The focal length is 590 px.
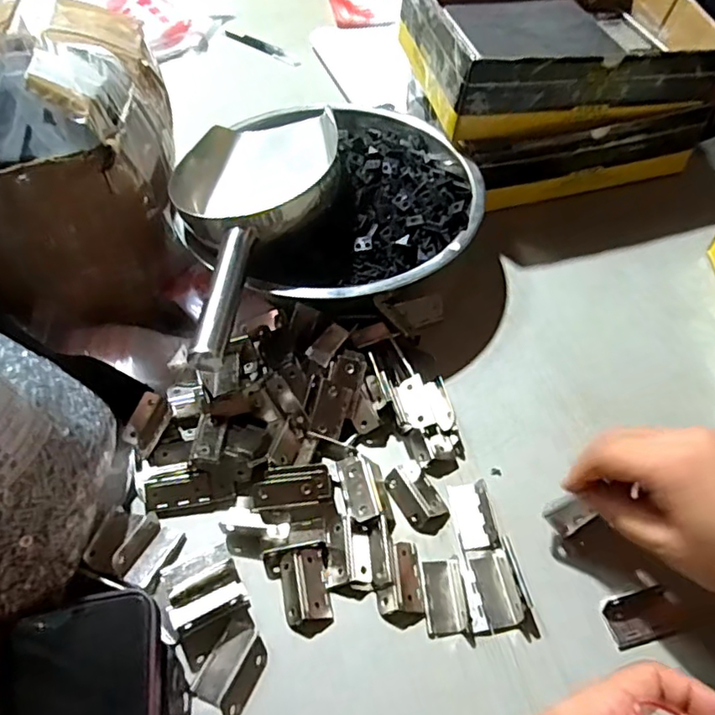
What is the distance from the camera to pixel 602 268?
52.2 cm

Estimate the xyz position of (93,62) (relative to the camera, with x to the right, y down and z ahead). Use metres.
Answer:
(-0.175, -0.195, 0.393)

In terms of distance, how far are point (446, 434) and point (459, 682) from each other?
0.502ft

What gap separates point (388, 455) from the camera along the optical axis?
16.37 inches

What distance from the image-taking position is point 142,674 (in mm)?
301

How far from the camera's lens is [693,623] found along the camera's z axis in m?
0.345

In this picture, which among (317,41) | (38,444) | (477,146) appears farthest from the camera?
(317,41)

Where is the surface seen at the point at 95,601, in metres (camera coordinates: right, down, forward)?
(-0.143, 0.133, 0.324)

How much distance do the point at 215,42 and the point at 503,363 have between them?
596 mm

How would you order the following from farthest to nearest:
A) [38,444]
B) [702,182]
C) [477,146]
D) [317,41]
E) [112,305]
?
[317,41] > [702,182] > [477,146] > [112,305] > [38,444]

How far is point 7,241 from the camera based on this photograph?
1.289 ft

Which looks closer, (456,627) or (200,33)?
(456,627)

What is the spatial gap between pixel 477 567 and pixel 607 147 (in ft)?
1.325

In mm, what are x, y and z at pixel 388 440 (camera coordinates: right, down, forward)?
(22, 59, 421)

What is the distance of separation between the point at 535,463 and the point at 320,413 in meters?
0.153

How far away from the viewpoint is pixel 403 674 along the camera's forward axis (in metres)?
0.331

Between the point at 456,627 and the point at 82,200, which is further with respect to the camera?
the point at 82,200

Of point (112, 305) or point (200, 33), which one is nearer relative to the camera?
point (112, 305)

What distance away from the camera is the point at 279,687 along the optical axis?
1.075ft

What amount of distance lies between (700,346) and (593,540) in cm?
20.0

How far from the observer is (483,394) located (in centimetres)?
44.4

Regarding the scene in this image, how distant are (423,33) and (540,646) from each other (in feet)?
1.599

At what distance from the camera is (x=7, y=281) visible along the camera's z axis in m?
0.406
